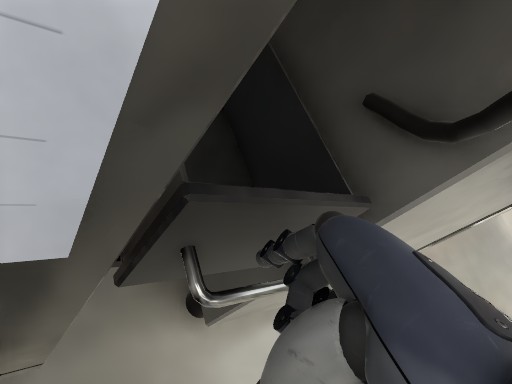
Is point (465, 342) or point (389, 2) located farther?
point (389, 2)

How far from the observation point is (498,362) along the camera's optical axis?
6.3cm

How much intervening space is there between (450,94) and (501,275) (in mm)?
1994

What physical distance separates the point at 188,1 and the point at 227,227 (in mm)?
144

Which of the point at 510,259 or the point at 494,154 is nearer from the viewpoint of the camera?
the point at 494,154

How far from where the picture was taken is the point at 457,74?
0.763 ft

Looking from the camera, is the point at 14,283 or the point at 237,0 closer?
the point at 237,0

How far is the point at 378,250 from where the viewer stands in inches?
4.01

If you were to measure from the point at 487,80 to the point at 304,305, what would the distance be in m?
0.206

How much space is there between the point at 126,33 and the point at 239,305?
1.325ft

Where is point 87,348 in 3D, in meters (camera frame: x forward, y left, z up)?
(0.437, 0.242, -0.225)

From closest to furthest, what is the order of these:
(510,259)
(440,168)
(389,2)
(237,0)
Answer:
(237,0) < (440,168) < (389,2) < (510,259)

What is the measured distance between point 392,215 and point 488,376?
218mm

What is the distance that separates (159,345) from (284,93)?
434 millimetres

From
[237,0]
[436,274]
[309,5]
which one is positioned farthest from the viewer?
[309,5]

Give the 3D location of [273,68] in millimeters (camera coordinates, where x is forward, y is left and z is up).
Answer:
(352, -20, 143)

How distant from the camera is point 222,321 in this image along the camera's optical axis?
1.578 feet

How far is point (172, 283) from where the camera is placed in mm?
566

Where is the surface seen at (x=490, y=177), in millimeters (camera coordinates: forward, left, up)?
(254, -195, 12)

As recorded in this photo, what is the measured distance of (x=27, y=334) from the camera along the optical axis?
0.218 m

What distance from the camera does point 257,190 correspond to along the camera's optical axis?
17.9 centimetres

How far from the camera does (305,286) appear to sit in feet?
0.563

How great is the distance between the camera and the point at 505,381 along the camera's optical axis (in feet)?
0.196
